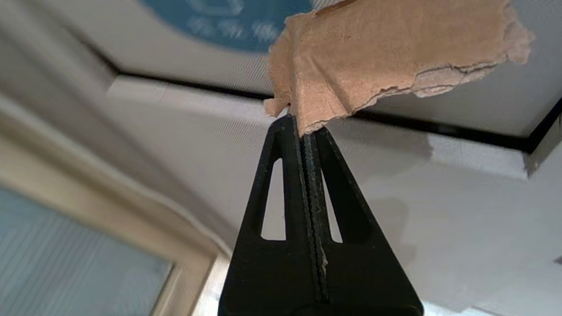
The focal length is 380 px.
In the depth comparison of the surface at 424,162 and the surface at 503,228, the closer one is the surface at 424,162.
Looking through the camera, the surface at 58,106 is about 31.3 centimeters away.
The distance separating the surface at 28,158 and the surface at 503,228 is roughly 42.3 centimeters.
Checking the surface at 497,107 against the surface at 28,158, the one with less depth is the surface at 497,107.
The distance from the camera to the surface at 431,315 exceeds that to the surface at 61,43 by 43.7 centimeters.
